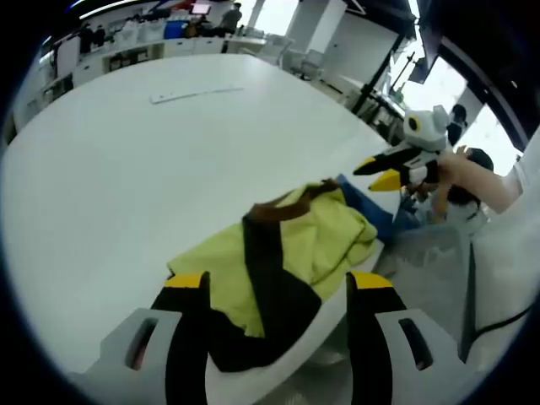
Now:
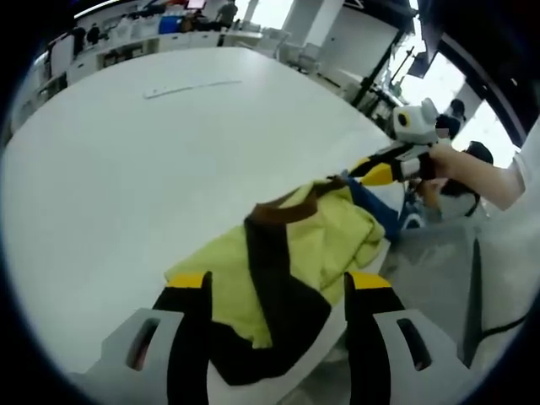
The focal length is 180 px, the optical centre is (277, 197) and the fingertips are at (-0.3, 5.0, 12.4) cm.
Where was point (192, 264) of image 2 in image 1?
[193, 257]
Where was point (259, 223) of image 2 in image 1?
[256, 221]
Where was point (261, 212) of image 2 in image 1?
[259, 211]
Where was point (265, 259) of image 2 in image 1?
[260, 254]
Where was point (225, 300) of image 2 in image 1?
[222, 291]
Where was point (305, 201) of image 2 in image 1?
[298, 201]
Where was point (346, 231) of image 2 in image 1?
[338, 230]
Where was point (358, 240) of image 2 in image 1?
[349, 239]
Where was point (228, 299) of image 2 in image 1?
[224, 289]
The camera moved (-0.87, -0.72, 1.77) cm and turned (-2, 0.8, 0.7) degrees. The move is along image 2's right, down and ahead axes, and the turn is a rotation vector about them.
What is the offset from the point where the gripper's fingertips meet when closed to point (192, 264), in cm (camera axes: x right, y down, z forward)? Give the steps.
In image 1: (193, 257)
Lens distortion: too large to triangulate
Estimated depth ≈ 14.5 cm
Right of the camera ≈ -7.8 cm
Down from the camera ≈ 6.2 cm
Offset = (right, down, depth) - fingertips = (-7.8, 6.2, 14.5) - (-0.3, 5.0, 12.4) = (-7.5, 1.2, 2.1) cm
Between the fingers? no
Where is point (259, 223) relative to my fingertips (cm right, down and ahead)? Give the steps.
In image 1: (256, 221)
Lens distortion: small
Corrected for the turn = (256, 221) rotated by (2, -0.8, -0.7) degrees = (254, 215)
Parallax in y = 215 - 223 = -8 px, too small to triangulate
Estimated depth ≈ 19.6 cm
Right of the camera = (x - centre x) * depth / focal length = (259 - 277) * 19.6 / 180 = -2.0 cm
Down from the camera = (y - centre y) * depth / focal length = (223 - 197) * 19.6 / 180 = 2.8 cm
Offset = (right, down, depth) - fingertips = (-2.0, 2.8, 19.6) - (-0.3, 5.0, 12.4) = (-1.7, -2.2, 7.2) cm
Between the fingers? no
